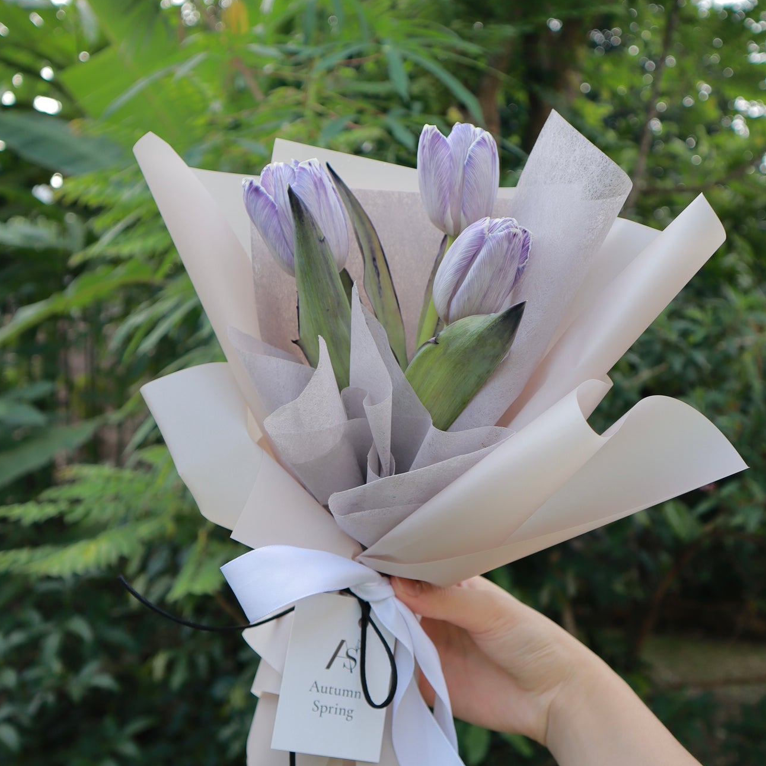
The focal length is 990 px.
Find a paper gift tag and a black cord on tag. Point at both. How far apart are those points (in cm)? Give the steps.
Paper gift tag: pixel (332, 683), depth ≈ 51.0 cm
Black cord on tag: pixel (293, 757), depth ≈ 51.0 cm
Gap in the image plane ≈ 4.3 cm
Depth gap = 51.0 - 51.0 = 0.0 cm
Total distance = √(gap in the image plane² + depth gap²) = √(4.3² + 0.0²) = 4.3 cm
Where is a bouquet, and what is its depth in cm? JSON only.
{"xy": [405, 428], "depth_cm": 51.3}
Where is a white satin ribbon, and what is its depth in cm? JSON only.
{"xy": [410, 711], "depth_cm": 53.0}
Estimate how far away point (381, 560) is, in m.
0.522
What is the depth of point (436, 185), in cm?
50.2
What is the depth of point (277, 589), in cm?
46.7
